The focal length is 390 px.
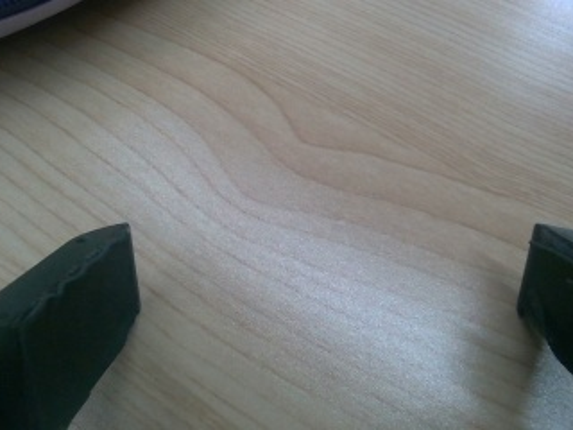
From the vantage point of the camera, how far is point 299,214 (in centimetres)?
10.8

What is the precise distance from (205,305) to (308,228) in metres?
0.03

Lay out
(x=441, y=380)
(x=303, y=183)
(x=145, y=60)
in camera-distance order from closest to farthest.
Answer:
(x=441, y=380)
(x=303, y=183)
(x=145, y=60)

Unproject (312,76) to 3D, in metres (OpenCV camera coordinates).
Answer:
(0.009, -0.047, 0.131)

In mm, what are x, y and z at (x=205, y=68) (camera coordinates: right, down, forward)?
(-28, -50, 134)

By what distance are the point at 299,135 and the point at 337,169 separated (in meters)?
0.02

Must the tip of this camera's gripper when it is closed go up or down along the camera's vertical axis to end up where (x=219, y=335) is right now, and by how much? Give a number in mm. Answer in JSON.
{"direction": "down", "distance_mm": 23}

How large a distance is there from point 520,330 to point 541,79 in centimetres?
8.7

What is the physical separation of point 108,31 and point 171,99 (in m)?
0.04

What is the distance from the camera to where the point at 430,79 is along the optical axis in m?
0.13

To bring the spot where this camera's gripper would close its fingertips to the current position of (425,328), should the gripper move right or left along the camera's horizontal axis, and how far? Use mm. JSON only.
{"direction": "right", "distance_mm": 23}

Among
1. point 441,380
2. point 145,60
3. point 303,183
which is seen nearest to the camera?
point 441,380

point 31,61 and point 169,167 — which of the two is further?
point 31,61

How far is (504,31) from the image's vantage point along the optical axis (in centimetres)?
13.9

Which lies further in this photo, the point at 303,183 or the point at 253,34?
the point at 253,34

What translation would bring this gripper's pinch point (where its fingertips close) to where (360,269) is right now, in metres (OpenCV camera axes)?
(0.009, 0.008, -0.012)

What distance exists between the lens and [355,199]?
0.360 feet

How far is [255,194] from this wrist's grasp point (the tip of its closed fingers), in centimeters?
2.3

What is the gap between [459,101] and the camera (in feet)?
0.41

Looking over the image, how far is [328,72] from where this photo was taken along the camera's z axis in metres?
0.13

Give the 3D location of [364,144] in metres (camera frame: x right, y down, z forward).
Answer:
(0.024, -0.022, 0.118)

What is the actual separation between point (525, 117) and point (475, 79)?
21mm

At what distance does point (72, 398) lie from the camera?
0.06 m

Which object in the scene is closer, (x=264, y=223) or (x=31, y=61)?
(x=264, y=223)

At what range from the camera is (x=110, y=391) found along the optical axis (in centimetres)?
8.9

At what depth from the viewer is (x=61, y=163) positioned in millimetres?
117

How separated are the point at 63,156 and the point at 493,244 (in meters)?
0.13
